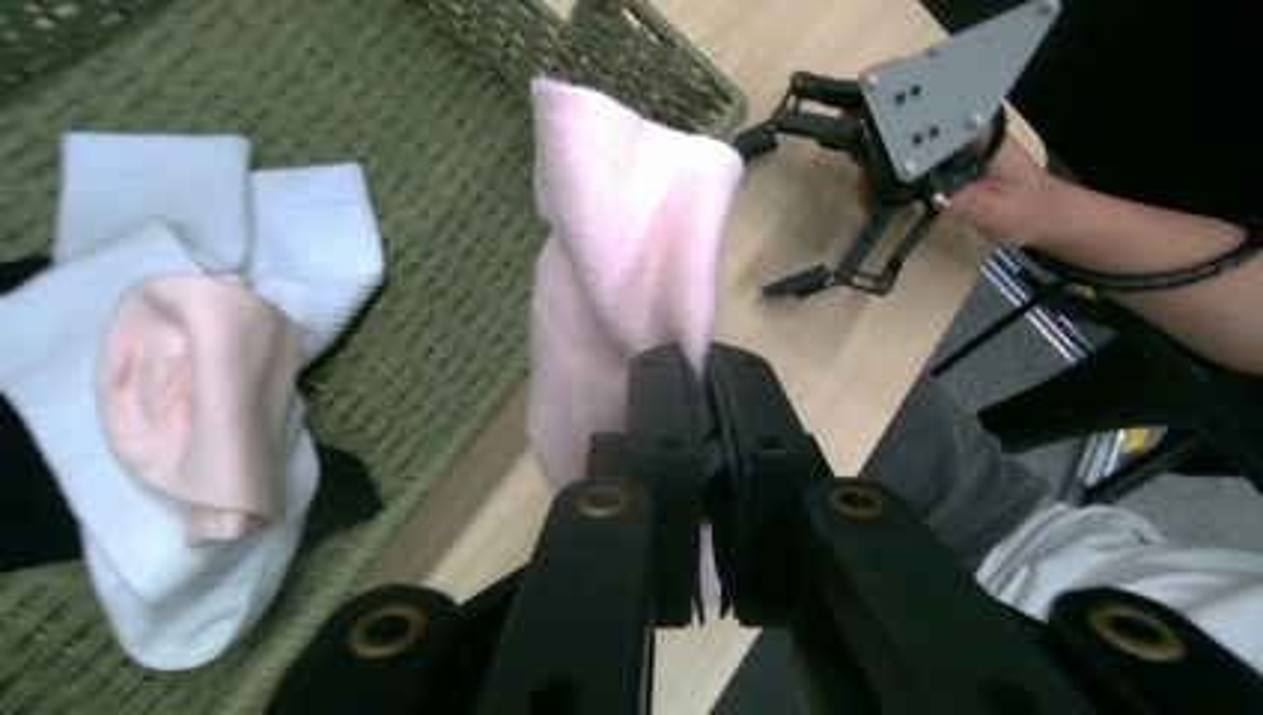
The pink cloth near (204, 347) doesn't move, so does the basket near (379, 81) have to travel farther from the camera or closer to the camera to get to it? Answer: closer
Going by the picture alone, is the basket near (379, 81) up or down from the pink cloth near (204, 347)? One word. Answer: up
